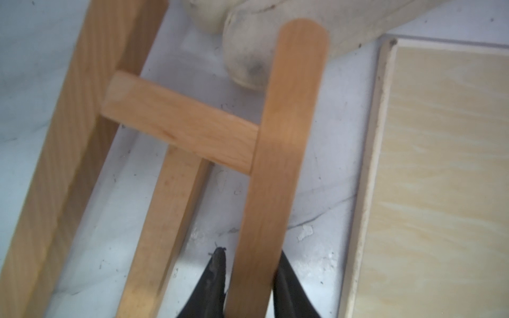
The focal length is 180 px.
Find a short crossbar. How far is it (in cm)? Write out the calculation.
Pixel: (179, 131)
Edges: (107, 91), (254, 151)
Apparent span = sqrt((254 - 107)**2 + (151 - 91)**2) = 159 px
Real span ~ 6.1 cm
Depth = focal length * real span / apparent span = 180 * 6.1 / 159 = 6.9 cm
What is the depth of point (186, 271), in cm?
10.7
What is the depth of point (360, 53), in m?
0.091
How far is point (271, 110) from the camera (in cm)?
6.5
